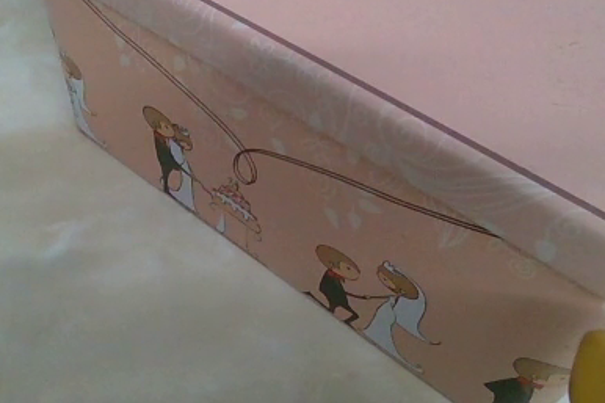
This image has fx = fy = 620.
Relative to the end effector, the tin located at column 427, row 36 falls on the right.
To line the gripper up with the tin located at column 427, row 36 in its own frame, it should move 3.2 centimetres right and 3.6 centimetres up.
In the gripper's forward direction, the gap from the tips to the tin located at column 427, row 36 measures 5.0 centimetres.
